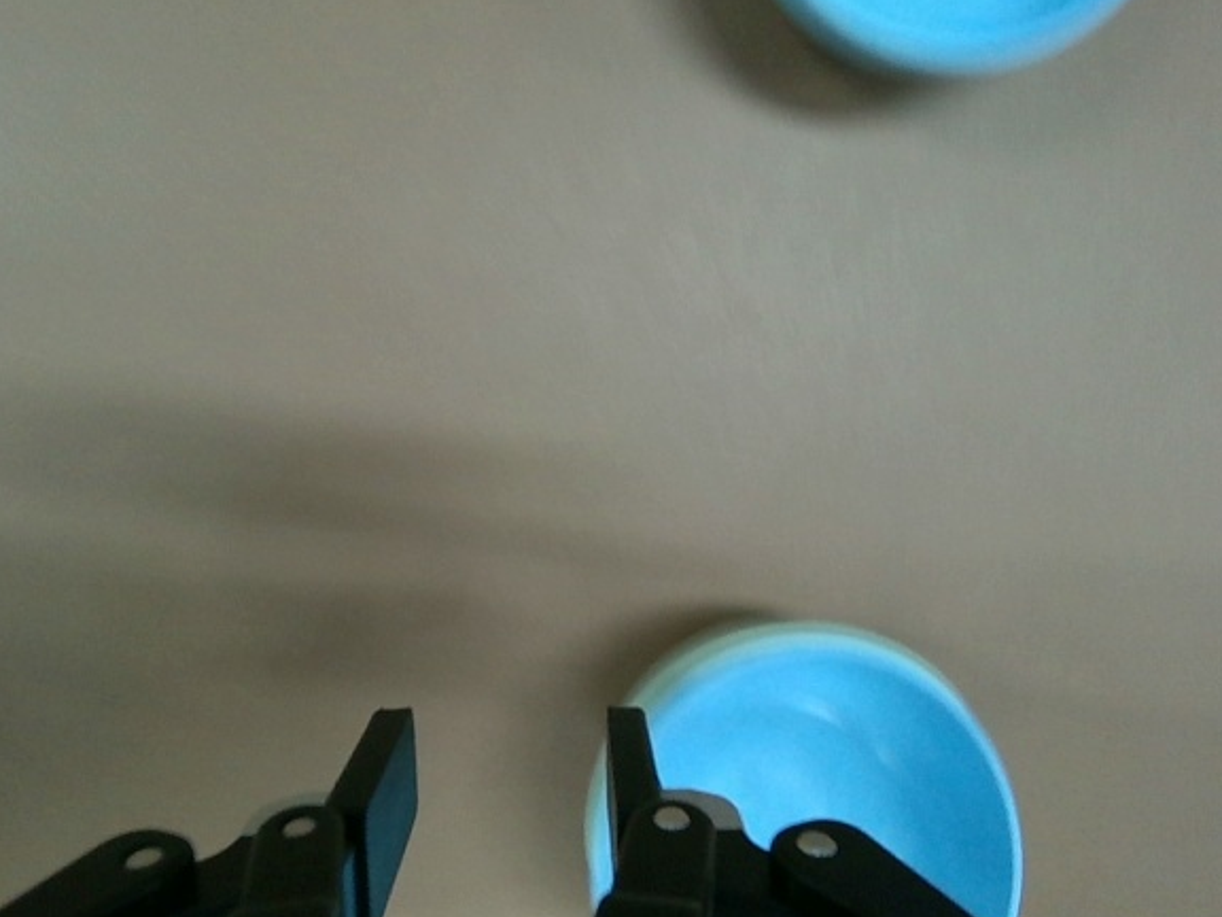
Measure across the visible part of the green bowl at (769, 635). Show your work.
Physical size ≈ 13.1 cm
Opposite edges: (646, 676), (1017, 815)
Size in the image = √((1017 - 646)² + (815 - 676)²) = 396 px
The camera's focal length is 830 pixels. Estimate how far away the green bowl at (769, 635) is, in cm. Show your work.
Depth = focal length · physical size / size in the image = 830 · 13.1 / 396 = 27.5 cm
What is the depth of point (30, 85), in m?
0.276
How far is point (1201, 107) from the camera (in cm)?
29.4
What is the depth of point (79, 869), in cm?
10.6
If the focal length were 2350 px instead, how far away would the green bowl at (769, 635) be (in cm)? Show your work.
Depth = focal length · physical size / size in the image = 2350 · 13.1 / 396 = 77.7 cm
